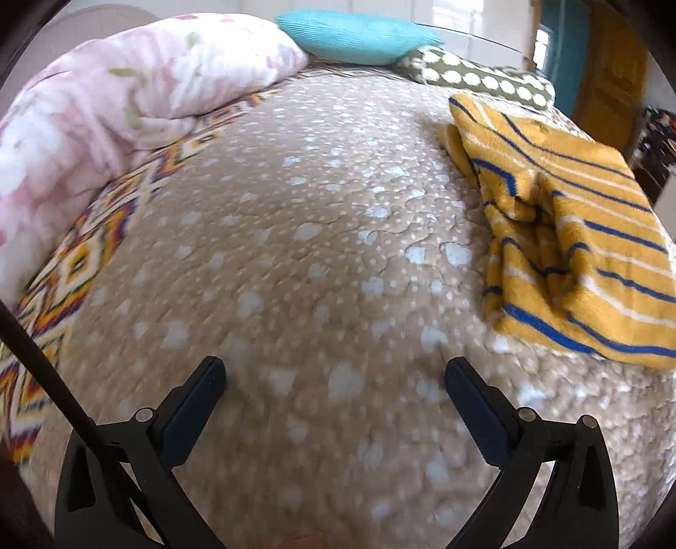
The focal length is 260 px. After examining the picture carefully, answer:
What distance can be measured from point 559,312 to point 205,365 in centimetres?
16.3

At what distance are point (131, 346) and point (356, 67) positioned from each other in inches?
34.05

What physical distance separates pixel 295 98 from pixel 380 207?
0.33 m

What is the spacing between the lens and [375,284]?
5.33 inches

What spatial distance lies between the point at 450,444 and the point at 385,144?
0.827 feet

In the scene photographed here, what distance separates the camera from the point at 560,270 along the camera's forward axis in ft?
0.32

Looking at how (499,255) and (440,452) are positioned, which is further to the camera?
(499,255)

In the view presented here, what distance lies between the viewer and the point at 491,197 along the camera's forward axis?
0.464 feet

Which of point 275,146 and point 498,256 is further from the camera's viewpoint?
point 275,146

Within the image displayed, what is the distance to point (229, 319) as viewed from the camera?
0.12 meters

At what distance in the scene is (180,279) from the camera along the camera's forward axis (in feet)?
0.46

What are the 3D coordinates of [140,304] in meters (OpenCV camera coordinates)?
(-0.125, 0.013, 0.131)

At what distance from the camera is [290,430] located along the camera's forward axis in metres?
0.09

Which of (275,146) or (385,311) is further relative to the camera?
(275,146)

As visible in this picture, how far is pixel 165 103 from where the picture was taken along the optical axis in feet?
0.82

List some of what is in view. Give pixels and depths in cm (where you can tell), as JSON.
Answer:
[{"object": "dotted olive bolster", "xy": [477, 80], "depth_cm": 39.8}, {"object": "folded yellow garment", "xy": [579, 236]}, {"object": "teal pillow", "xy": [354, 37]}, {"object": "pink floral duvet", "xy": [105, 105]}, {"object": "beige dotted quilt", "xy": [295, 253], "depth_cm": 14.9}]

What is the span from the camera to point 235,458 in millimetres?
85

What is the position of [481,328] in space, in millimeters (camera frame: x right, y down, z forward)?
(74, 23, 118)
